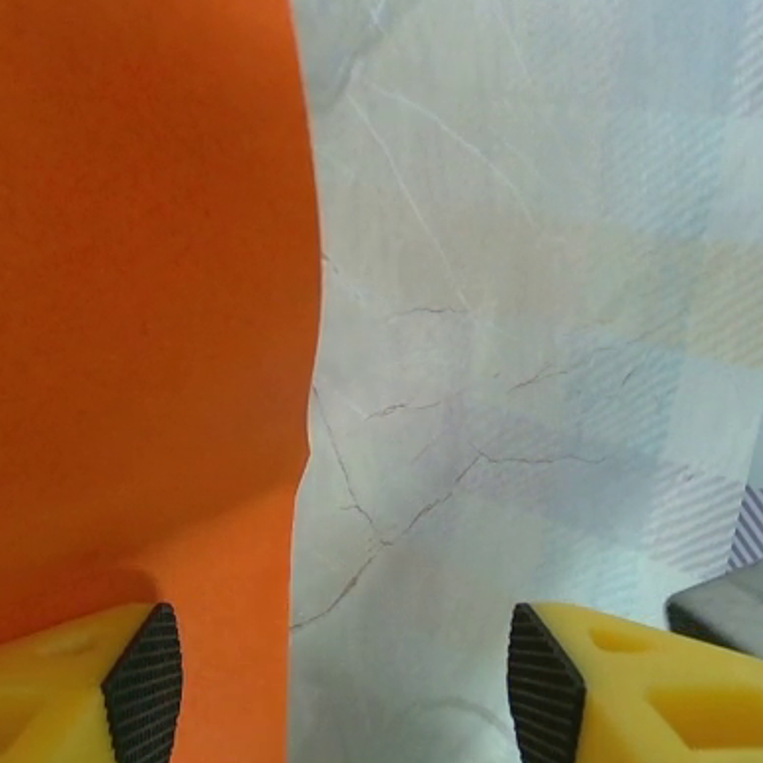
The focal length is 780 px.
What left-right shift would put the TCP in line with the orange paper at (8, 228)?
Left: 3.0 cm

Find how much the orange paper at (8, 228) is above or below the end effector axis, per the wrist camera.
Up: 5.1 cm

